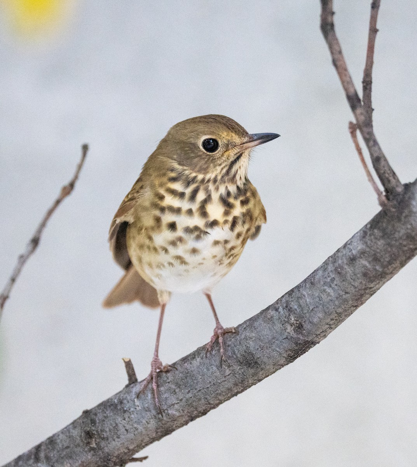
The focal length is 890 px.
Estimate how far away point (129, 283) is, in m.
0.419
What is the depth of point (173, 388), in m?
0.314
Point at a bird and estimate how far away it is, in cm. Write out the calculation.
Location: (186, 219)
Edge pixels: (140, 392), (224, 116)
Size in pixels = √((224 − 140)² + (392 − 116)²) = 288 px
Physical size ≈ 11.2 cm
Depth = focal length × physical size / size in pixels = 890 × 11.2 / 288 = 34.6 cm
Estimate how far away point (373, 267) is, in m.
0.257
